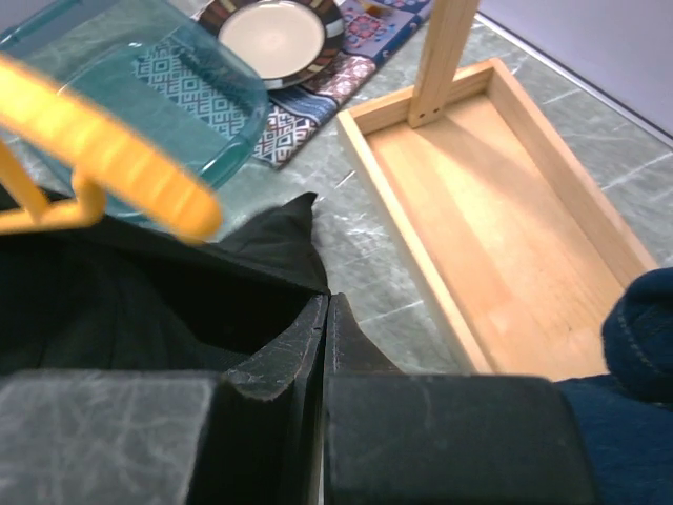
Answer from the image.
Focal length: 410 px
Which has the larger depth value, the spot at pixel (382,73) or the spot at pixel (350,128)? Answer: The spot at pixel (382,73)
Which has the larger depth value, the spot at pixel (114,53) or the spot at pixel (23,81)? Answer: The spot at pixel (114,53)
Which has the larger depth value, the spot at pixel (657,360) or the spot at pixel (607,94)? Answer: The spot at pixel (607,94)
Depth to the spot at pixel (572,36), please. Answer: 58.8 cm
